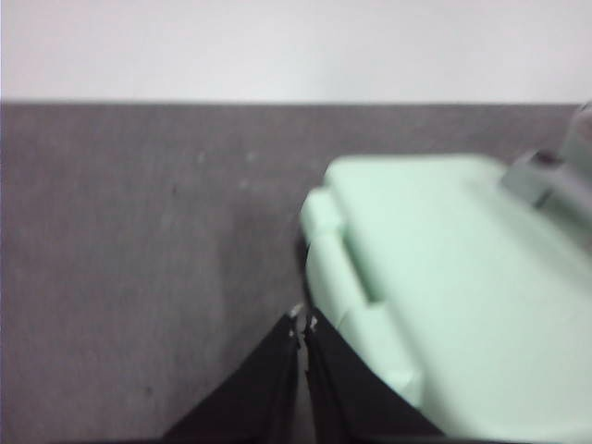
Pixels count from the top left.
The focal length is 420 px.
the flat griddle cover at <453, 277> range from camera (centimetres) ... 25
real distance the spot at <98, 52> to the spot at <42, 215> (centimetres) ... 32
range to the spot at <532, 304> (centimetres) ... 24
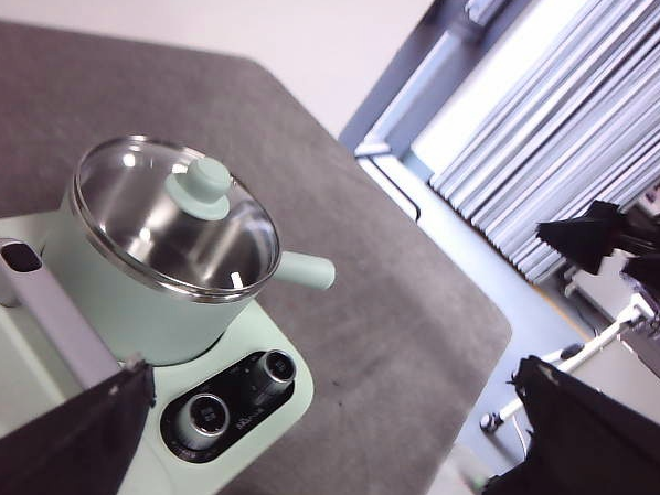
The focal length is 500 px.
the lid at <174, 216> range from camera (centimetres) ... 35
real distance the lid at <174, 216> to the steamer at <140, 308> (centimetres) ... 7
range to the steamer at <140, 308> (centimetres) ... 33
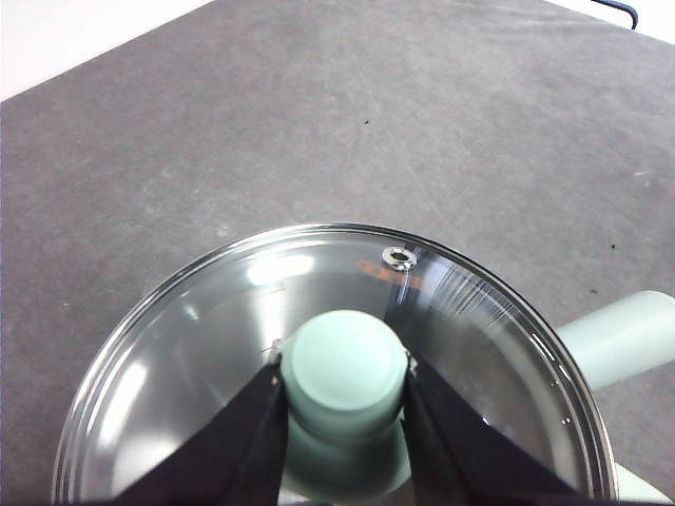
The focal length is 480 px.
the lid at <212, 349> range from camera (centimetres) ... 16
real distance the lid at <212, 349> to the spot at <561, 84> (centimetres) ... 51
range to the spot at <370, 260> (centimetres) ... 18
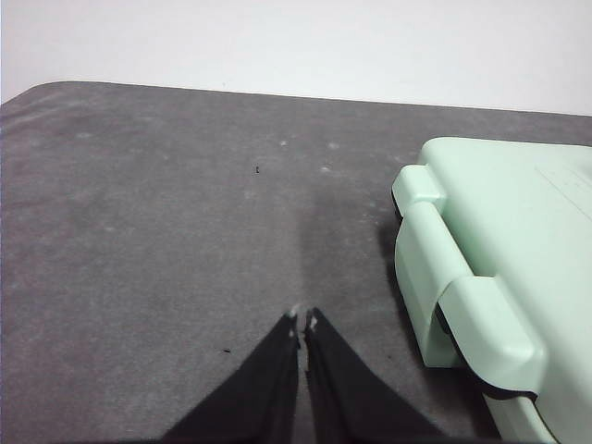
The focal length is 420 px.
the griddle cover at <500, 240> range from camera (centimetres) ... 23
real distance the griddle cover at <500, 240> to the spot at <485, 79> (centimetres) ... 57
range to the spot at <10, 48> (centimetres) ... 65
